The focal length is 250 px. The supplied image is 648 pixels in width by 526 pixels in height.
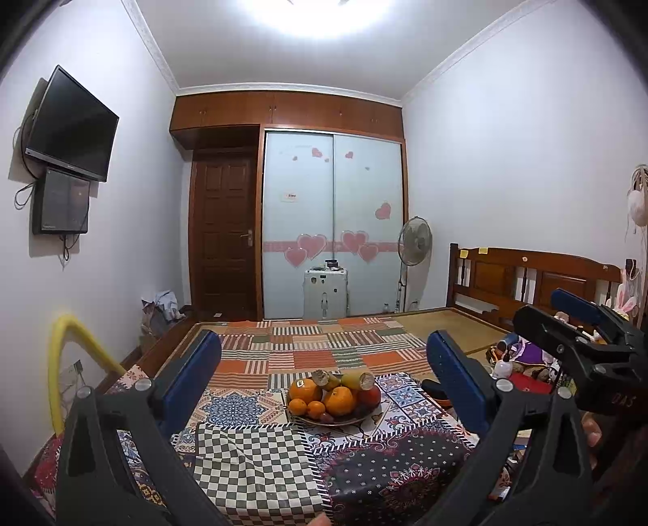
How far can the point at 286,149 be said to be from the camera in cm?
228.3

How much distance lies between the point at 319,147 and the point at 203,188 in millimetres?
1504

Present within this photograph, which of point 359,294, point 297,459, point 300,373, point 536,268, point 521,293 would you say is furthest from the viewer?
point 359,294

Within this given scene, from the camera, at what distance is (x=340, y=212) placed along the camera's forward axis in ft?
7.965

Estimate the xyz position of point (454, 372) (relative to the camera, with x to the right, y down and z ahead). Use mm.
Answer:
(53, 46, 86)

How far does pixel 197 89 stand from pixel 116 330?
2.438 m

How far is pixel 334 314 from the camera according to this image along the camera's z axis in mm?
2086

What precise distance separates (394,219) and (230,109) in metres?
2.094

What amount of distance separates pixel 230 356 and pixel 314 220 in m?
1.628

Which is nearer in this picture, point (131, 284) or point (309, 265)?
point (131, 284)

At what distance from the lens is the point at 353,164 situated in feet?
7.920

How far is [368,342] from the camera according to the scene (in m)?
1.251

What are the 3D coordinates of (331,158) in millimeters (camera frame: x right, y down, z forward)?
(65, -1048, 2370)

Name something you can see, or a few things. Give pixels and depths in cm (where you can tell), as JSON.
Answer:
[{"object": "plate", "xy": [344, 421], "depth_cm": 38.9}, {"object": "red tomato-like fruit", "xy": [369, 397], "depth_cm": 41.9}, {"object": "patchwork cover", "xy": [324, 344], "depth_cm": 122.4}, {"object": "patchwork tablecloth", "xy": [251, 457], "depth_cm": 29.8}, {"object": "yellow tube", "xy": [54, 364]}]

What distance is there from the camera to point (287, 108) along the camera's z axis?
2206 millimetres

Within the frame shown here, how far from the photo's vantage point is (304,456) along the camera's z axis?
310 millimetres

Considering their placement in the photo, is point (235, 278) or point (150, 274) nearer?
point (150, 274)

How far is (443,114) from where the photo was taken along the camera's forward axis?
175.4 cm
